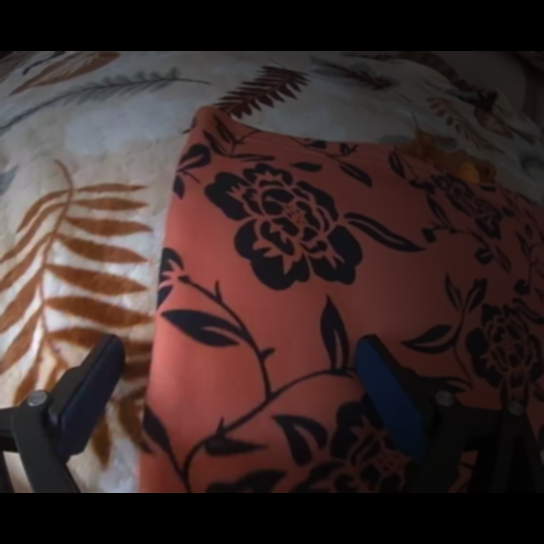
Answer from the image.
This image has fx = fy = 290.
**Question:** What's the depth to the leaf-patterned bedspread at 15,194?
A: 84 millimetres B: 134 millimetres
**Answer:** B

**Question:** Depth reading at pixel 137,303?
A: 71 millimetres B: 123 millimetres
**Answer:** B

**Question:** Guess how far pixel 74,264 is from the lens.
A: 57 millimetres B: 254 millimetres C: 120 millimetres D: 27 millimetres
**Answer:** C

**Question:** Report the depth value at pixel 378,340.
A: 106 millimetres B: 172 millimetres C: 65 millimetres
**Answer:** A

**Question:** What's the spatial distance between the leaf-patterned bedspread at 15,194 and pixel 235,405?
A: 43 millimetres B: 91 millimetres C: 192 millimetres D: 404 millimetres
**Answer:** C

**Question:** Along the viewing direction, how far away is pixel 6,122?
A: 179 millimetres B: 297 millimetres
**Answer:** A

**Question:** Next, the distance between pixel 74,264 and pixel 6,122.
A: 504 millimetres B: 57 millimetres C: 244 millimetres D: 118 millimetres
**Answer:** C

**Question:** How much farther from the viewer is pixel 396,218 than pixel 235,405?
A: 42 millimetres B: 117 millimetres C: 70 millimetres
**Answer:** C

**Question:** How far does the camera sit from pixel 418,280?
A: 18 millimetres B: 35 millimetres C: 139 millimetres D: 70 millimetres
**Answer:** C

